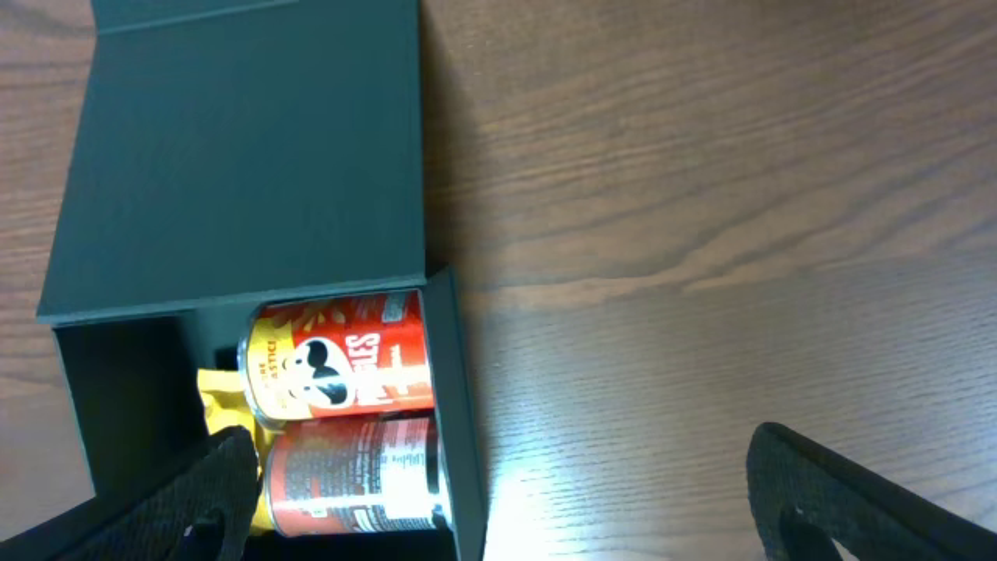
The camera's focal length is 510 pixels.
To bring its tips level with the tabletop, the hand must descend 22.1 centimeters.
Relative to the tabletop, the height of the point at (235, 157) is 4.6 centimeters.
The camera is 30.9 centimeters above the tabletop.
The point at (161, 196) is 5.4 centimeters above the tabletop.
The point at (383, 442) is 5.9 centimeters above the tabletop.
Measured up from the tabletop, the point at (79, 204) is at 5.3 centimeters.
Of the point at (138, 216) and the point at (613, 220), the point at (138, 216) is higher.
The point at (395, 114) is 4.0 centimeters above the tabletop.
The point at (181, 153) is 4.3 centimeters above the tabletop.
